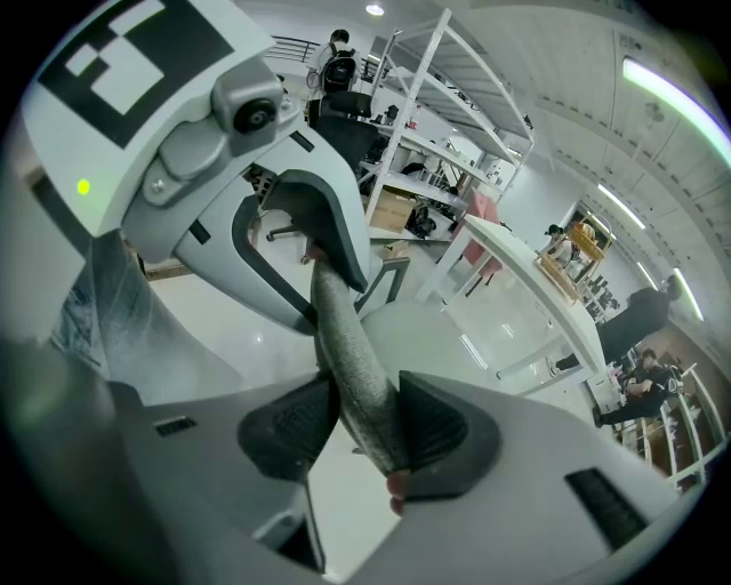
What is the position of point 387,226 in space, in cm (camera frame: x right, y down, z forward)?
(19.7, -58.6, 159.8)

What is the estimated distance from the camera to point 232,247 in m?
0.072

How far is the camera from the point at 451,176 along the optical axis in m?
4.700

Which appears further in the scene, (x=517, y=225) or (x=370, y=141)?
(x=517, y=225)

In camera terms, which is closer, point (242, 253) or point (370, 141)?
point (242, 253)

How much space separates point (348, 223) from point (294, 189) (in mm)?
40

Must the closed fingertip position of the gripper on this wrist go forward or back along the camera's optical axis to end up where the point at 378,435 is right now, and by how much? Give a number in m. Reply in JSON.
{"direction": "back", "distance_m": 0.032}

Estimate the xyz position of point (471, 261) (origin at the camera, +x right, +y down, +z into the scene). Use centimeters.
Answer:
(102.2, -26.1, 153.7)

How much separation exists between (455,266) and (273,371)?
6.909ft

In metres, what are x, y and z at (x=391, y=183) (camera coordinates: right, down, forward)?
(0.185, -0.808, 1.210)

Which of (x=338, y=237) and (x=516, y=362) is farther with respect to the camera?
(x=516, y=362)

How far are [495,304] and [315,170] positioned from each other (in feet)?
7.374

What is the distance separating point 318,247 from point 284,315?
6.2 centimetres

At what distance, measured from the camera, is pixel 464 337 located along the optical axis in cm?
123.6

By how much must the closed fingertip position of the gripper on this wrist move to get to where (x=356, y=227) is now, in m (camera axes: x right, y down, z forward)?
(0.000, -0.092, 0.002)

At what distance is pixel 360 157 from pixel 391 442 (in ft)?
4.874

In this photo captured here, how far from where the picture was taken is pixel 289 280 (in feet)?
3.649

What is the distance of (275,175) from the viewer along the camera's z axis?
7.7 cm

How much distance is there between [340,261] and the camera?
0.119 metres

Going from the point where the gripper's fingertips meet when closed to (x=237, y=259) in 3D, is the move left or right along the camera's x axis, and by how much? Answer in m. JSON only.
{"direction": "left", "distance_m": 0.059}

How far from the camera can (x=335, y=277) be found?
0.119 m

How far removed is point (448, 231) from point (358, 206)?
217.8 cm

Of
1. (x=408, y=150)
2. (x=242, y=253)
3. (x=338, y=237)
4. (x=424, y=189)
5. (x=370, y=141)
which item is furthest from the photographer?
(x=408, y=150)

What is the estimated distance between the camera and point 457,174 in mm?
4628

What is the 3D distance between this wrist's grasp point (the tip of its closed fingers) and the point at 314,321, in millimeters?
41

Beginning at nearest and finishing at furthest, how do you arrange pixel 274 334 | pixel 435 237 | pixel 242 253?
pixel 242 253, pixel 274 334, pixel 435 237

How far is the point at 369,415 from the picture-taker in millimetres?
78
